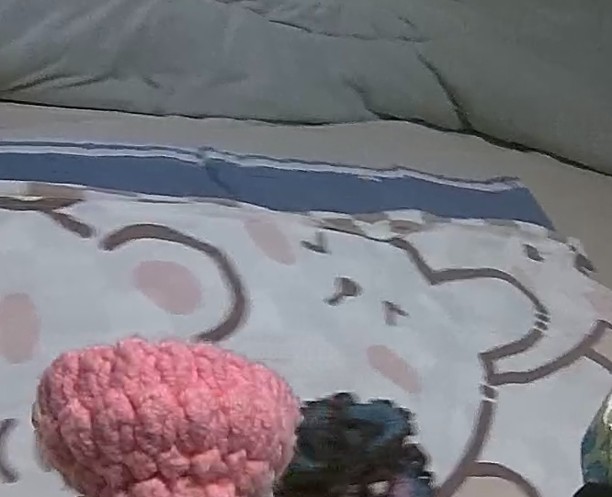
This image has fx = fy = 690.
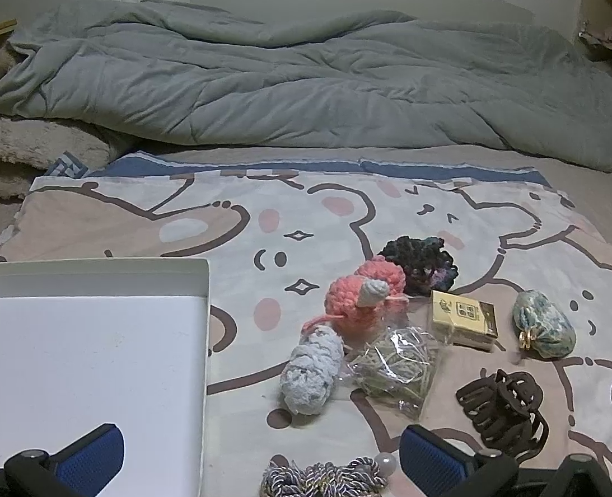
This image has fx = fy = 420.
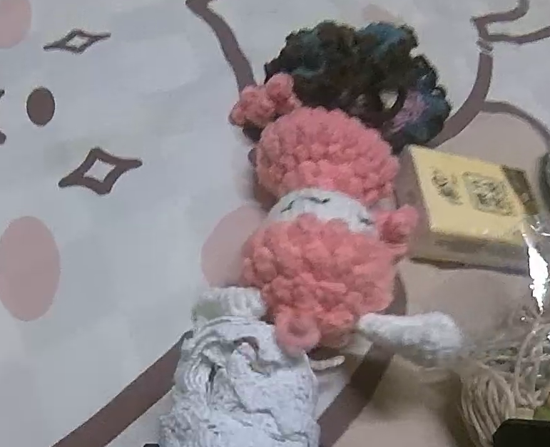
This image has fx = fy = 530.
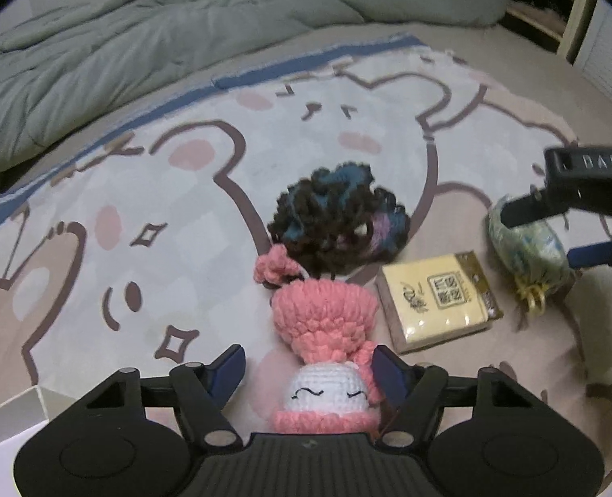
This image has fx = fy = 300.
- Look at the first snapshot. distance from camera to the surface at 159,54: 0.639 meters
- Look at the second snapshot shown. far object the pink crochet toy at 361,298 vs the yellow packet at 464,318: The yellow packet
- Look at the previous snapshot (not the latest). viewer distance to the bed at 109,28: 0.284 meters
